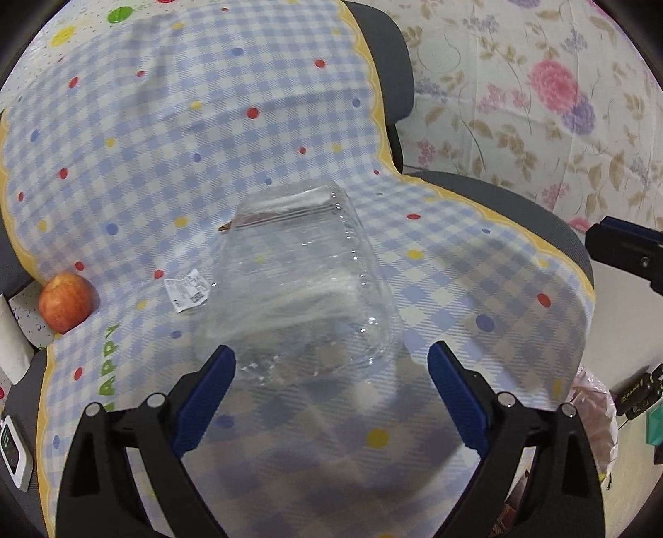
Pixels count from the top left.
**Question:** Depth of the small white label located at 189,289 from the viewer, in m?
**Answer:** Approximately 0.213 meters.

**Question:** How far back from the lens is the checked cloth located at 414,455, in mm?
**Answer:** Approximately 95 millimeters.

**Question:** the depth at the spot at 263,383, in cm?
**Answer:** Approximately 12.8 centimeters.

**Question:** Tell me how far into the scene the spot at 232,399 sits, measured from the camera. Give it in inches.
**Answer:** Approximately 4.8 inches.

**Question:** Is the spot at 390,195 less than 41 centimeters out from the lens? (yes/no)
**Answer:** Yes.

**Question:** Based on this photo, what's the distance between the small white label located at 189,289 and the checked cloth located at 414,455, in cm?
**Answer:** Approximately 22.1 centimeters.

